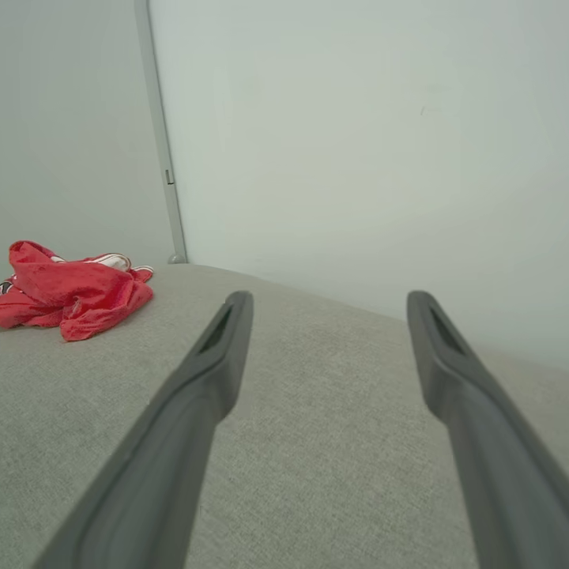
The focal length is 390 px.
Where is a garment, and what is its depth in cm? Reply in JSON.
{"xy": [75, 295], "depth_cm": 43.9}
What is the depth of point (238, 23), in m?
0.725
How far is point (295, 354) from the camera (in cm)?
40.0
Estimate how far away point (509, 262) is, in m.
0.570
